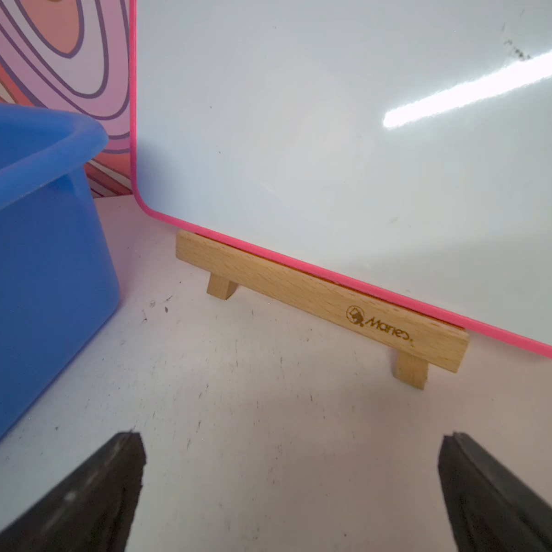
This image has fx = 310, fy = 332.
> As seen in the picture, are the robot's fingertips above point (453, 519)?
Yes.
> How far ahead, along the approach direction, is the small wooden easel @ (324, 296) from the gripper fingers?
~96 millimeters.
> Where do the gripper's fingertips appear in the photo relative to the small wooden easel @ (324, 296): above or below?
Below.
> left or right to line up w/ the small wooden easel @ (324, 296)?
Right.
